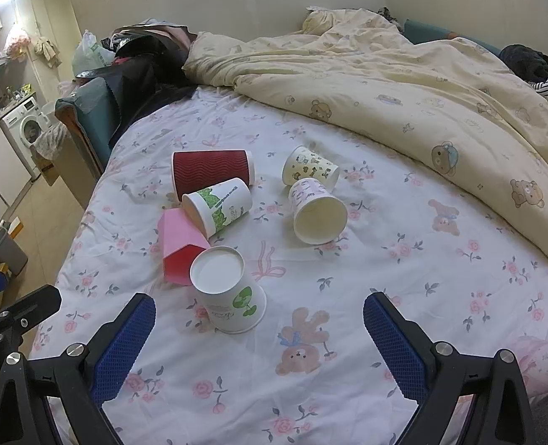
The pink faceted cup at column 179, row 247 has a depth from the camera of 10.7 inches.
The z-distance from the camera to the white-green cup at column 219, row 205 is 12.9 inches.
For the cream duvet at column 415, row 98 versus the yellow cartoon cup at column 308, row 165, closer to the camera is the yellow cartoon cup.
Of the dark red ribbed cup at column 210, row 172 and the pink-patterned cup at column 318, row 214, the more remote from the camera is the dark red ribbed cup.
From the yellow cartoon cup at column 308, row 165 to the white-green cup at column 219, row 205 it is 5.6 inches.
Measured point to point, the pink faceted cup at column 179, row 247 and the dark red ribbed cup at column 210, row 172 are 5.9 inches apart.
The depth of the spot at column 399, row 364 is 3.0 inches.
